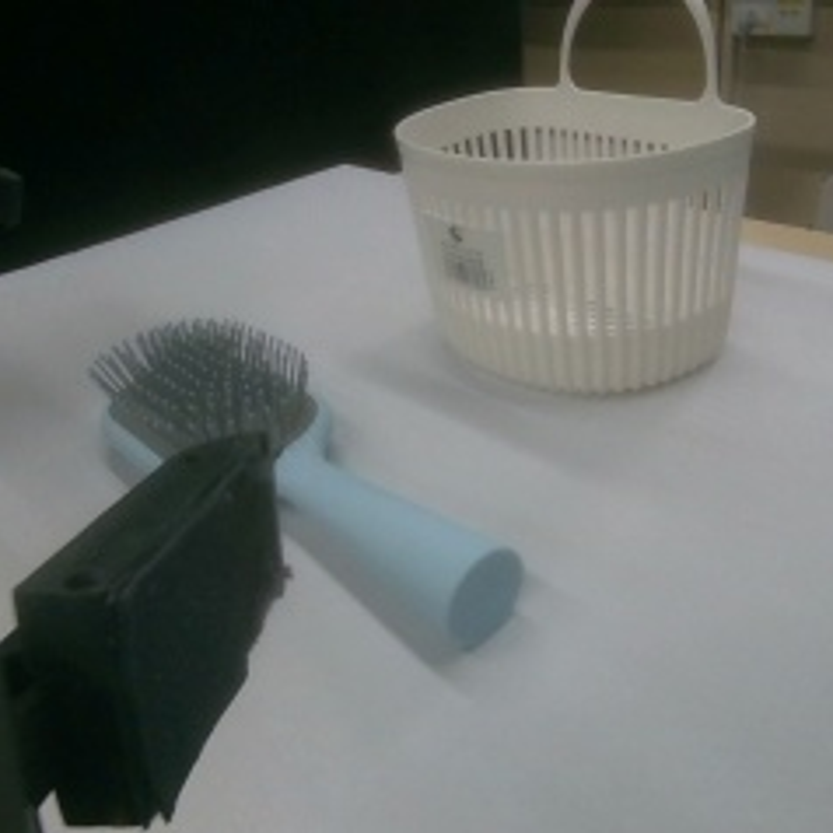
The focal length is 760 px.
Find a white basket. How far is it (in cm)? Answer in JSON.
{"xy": [575, 183], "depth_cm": 27.6}
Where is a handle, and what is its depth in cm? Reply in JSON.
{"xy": [435, 572], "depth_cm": 21.5}
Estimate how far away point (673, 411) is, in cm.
31.6
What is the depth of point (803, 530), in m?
0.252
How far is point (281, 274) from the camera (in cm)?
46.7
